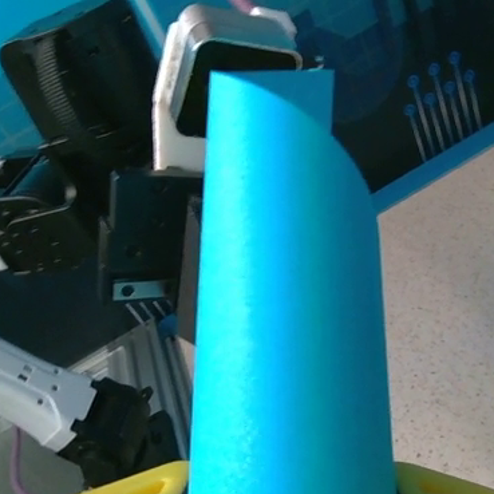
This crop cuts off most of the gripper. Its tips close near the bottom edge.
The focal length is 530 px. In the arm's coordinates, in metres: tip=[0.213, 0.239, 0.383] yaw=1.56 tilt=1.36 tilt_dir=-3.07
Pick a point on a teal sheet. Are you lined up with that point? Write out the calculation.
Teal sheet: pixel (280, 300)
Going straight down, the gripper lands at: (289, 486)
Error right in the picture: about 0.014 m
Error up in the picture: about 0.004 m
Picture right, in the arm's axes = (cos(yaw), sin(yaw)) = (cos(1.56), sin(1.56)) = (0.011, 1.000)
Picture up, in the arm's axes = (-sin(yaw), cos(yaw)) = (-1.000, 0.011)
Move = error right * picture right + error up * picture up = 0.014 * (0.011, 1.000) + 0.004 * (-1.000, 0.011) = (-0.004, 0.014) m
New position = tip + move = (0.213, 0.239) + (-0.004, 0.014) = (0.209, 0.253) m
Distance to move = sqrt((-0.004)^2 + 0.014^2) = 0.015 m
Lined up (within 0.02 m)? 0.015 < 0.02, so yes
